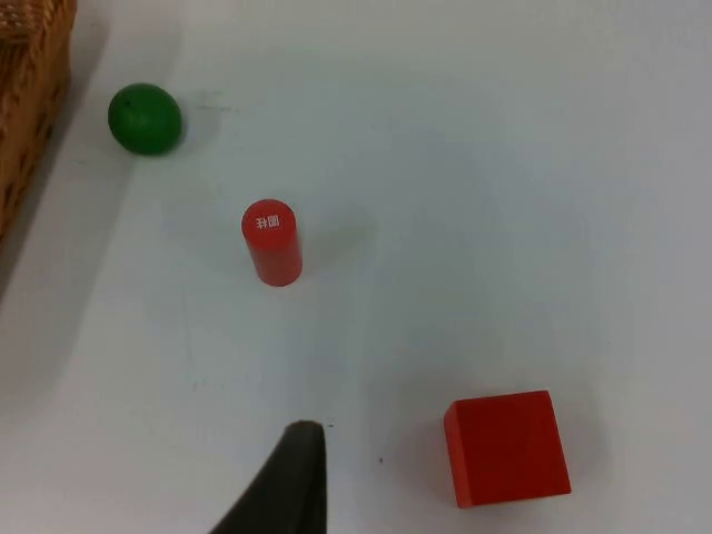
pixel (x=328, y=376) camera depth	392 millimeters
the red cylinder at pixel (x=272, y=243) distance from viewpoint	357 millimeters
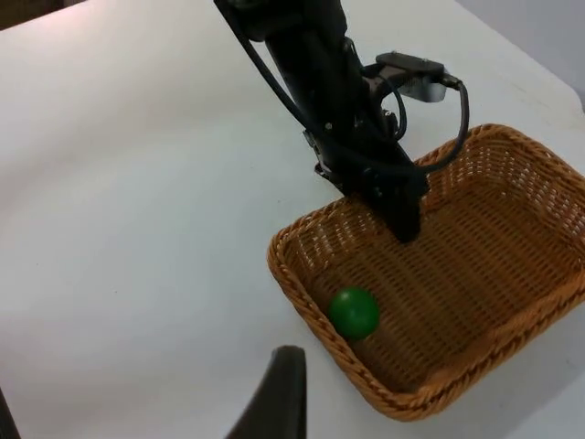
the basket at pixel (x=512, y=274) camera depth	530 millimeters
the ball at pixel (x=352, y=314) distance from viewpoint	463 millimeters
